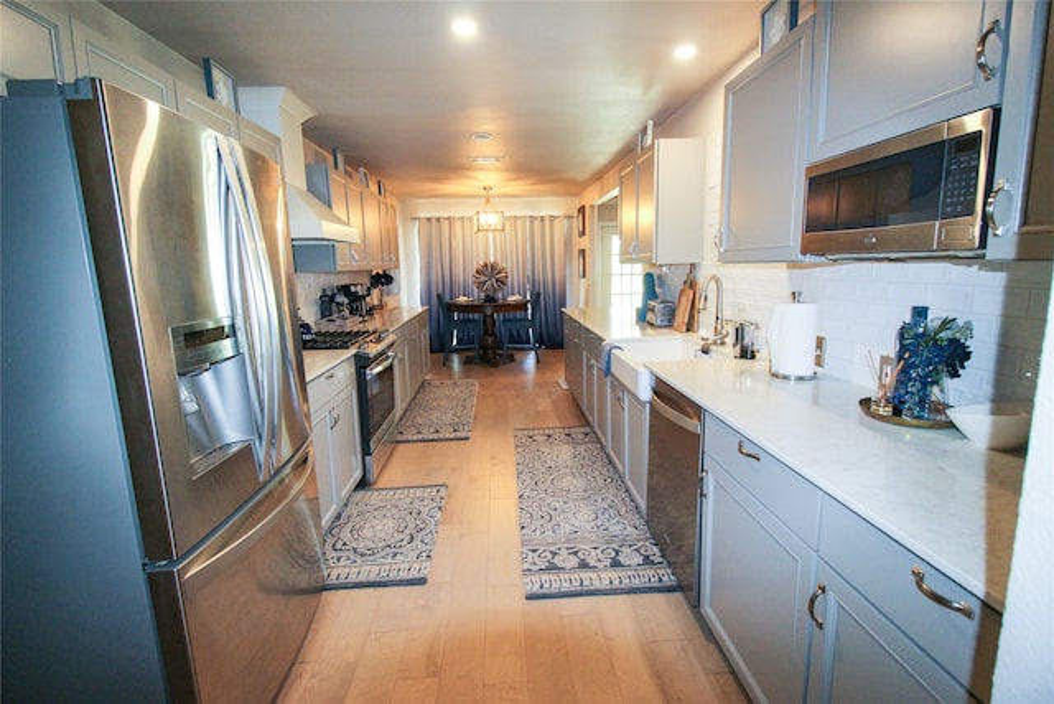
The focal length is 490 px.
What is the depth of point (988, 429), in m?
1.166
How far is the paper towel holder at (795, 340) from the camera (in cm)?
196.2
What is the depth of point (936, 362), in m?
1.347
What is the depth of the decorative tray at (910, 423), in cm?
133.6
